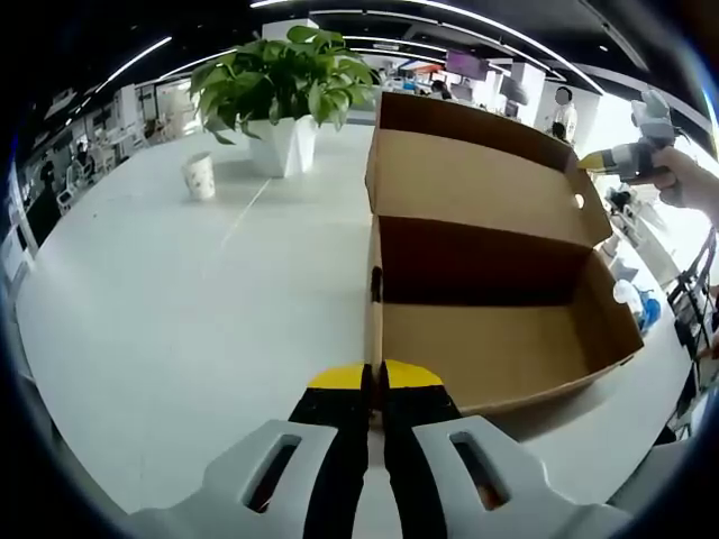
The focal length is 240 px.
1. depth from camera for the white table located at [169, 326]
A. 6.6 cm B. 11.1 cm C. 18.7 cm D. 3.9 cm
C
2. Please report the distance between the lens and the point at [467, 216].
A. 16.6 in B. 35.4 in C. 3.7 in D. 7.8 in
D
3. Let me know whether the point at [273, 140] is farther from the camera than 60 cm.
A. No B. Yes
A
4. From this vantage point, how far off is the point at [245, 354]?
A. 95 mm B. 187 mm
B
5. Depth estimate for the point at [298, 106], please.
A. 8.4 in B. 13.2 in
B
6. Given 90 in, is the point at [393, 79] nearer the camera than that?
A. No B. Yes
A
